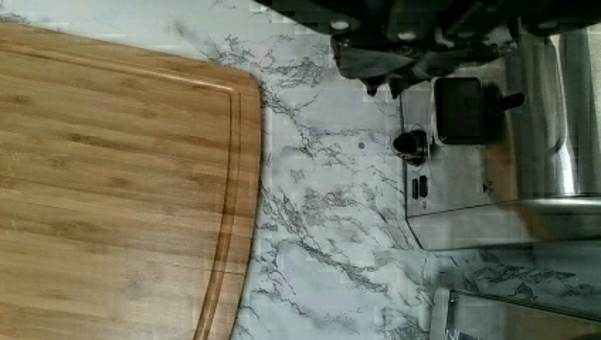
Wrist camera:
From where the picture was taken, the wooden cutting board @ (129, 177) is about 34.4 centimetres away.
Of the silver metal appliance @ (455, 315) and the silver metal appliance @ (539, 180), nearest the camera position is the silver metal appliance @ (539, 180).
